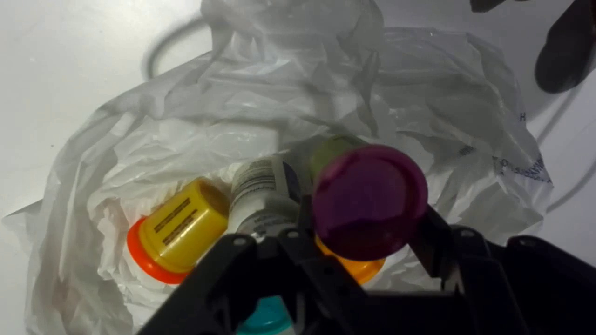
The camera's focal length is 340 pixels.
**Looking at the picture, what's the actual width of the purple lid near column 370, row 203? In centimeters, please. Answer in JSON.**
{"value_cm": 5.0}

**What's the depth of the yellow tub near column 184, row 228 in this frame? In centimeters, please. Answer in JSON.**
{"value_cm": 21.1}

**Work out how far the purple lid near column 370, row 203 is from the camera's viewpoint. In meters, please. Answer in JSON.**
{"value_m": 0.151}

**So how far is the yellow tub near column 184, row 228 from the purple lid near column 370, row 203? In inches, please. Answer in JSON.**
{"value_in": 4.8}

